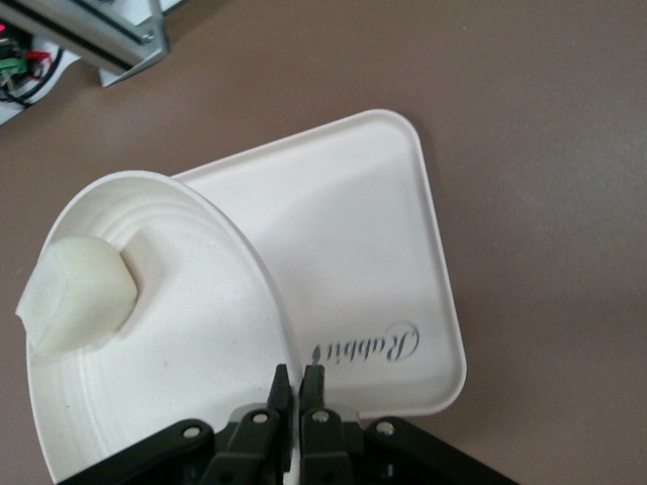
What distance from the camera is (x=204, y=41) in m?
0.361

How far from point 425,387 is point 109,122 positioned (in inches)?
15.28

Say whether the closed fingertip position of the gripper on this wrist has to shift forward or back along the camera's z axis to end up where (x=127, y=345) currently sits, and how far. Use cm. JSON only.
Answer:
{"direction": "forward", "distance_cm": 3.7}

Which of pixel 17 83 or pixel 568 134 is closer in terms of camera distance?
pixel 568 134

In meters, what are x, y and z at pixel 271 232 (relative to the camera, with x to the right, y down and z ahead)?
(-0.045, -0.009, 0.324)

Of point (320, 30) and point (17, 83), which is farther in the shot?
point (17, 83)

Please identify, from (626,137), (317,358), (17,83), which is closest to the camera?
(626,137)

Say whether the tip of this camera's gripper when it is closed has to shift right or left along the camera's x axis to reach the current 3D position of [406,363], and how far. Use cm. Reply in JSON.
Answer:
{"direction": "right", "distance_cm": 6.9}

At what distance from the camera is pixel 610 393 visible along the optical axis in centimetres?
24.1

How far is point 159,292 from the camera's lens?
19.3 cm

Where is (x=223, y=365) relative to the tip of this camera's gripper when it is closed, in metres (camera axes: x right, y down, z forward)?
(-0.035, -0.005, 0.012)

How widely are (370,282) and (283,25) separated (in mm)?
230

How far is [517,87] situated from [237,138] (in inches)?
8.80

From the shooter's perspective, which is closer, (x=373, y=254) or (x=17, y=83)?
(x=373, y=254)

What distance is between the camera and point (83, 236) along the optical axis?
18.6cm

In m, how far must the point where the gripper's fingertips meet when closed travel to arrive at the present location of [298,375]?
0.022

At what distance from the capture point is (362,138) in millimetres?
299

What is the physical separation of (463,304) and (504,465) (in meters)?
0.110

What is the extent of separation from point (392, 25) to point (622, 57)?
0.155 meters

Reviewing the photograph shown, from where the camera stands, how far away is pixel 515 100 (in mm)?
267

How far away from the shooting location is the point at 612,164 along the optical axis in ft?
0.805

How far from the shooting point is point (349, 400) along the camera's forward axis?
0.966 ft

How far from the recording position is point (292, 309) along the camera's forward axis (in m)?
0.315

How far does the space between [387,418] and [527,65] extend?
0.260m

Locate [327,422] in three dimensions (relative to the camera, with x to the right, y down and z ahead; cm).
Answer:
(0.0, 5.3, 11.4)

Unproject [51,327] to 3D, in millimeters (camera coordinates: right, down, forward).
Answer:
(-127, 39, 179)

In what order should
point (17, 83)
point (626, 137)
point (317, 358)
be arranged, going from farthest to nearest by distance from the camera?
point (17, 83), point (317, 358), point (626, 137)
